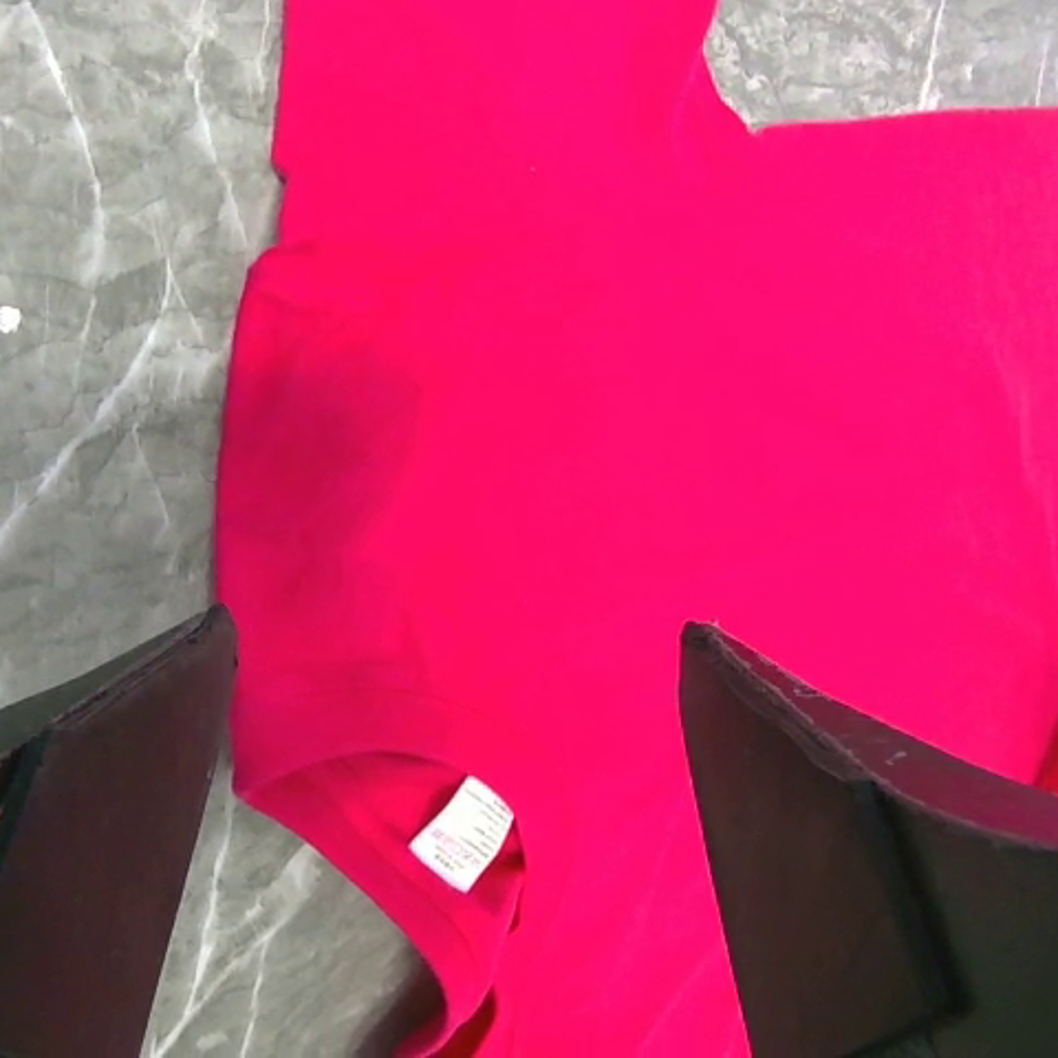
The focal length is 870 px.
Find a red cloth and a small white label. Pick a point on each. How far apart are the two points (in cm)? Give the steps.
Red cloth: at (607, 364), depth ~ 31.5 cm
Small white label: at (463, 836), depth ~ 29.0 cm
Offset in the image plane ~ 17.2 cm
Depth offset = 31.5 - 29.0 = 2.5 cm
Distance = sqrt(offset in the image plane**2 + depth offset**2) = sqrt(17.2**2 + 2.5**2) = 17.4 cm
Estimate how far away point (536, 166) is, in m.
0.288
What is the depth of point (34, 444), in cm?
21.4
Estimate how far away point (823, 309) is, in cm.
38.6
